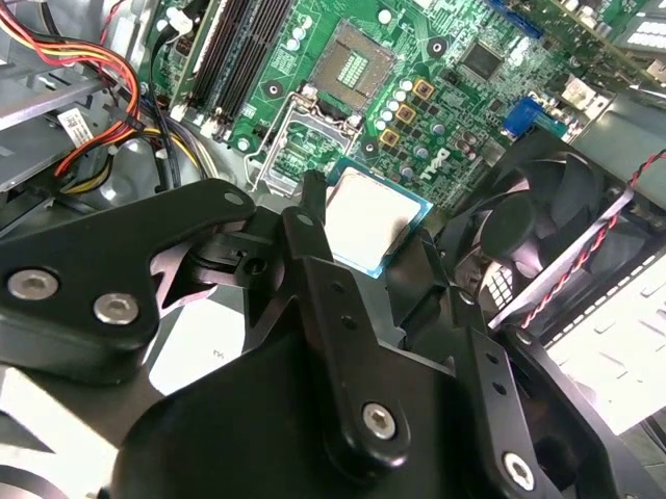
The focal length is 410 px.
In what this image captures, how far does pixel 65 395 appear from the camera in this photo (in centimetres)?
5.9

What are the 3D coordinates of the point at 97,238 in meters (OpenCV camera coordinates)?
(-0.043, -0.002, 0.075)

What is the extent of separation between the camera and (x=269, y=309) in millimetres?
101

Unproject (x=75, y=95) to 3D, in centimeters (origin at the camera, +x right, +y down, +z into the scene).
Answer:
(-14.2, -8.4, 22.6)

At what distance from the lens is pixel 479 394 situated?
0.263 feet

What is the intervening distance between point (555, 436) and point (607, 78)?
0.732ft

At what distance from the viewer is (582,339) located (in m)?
0.166

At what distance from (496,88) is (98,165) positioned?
28.1cm

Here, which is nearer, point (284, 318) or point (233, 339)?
point (284, 318)

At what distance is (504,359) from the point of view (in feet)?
0.314

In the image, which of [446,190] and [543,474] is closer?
[543,474]

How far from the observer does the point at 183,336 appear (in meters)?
0.191

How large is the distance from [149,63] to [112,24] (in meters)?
0.042

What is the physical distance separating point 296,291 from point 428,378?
1.32 inches

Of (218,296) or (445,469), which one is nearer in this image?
(445,469)

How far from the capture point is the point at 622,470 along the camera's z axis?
0.083 metres

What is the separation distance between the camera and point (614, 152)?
0.681 ft

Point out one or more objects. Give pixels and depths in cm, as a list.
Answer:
- cpu [370, 212]: 14.7 cm
